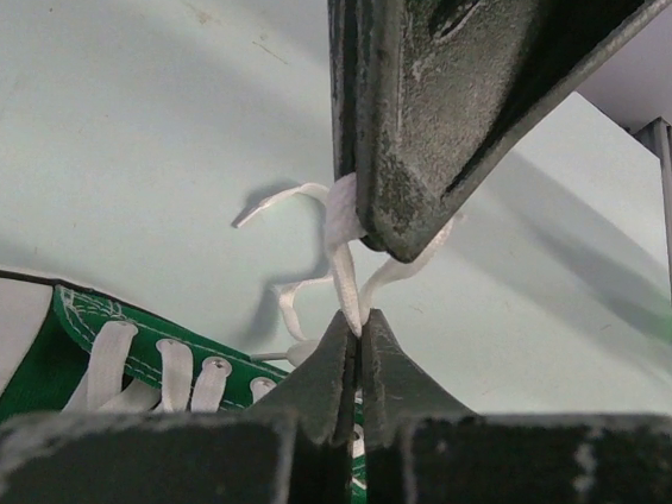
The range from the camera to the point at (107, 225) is 0.241 metres.
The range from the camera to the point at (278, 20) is 0.364 metres.
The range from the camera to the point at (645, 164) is 0.529 metres.
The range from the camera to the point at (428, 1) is 0.076 metres.
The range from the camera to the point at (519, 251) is 0.365 metres.
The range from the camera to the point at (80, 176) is 0.246 metres.
